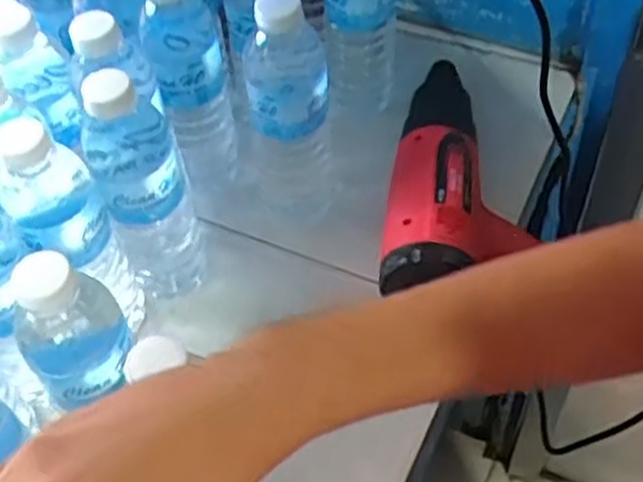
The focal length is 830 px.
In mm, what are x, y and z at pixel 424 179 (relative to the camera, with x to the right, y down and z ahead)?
(76, -45, 616)

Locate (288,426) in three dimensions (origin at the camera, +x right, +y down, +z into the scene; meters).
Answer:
(-0.013, 0.070, 0.317)

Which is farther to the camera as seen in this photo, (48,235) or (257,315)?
(257,315)

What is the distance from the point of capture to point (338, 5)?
2.235 feet

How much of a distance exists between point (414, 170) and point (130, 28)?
238 millimetres

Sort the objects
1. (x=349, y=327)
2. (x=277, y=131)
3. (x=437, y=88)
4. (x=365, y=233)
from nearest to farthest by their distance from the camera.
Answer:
(x=349, y=327) → (x=277, y=131) → (x=365, y=233) → (x=437, y=88)

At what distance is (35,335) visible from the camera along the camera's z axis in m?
0.45

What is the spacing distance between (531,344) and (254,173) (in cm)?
40.5

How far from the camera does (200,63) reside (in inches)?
24.06

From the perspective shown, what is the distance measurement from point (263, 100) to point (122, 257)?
0.15 meters

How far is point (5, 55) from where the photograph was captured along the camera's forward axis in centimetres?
57.1

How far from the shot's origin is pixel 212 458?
0.995ft

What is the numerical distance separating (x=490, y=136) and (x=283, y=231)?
0.750ft

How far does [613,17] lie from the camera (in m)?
0.70

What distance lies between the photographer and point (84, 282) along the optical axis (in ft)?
1.47

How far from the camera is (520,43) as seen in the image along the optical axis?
2.649 feet

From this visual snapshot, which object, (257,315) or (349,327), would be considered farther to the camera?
(257,315)

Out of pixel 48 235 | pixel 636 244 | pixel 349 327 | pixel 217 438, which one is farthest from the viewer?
pixel 48 235

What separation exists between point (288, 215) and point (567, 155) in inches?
11.68

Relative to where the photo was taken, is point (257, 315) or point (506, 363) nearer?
point (506, 363)

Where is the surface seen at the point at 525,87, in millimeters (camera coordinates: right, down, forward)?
(191, -144, 780)

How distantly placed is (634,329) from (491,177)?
0.44m

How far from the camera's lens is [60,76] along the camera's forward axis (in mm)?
581
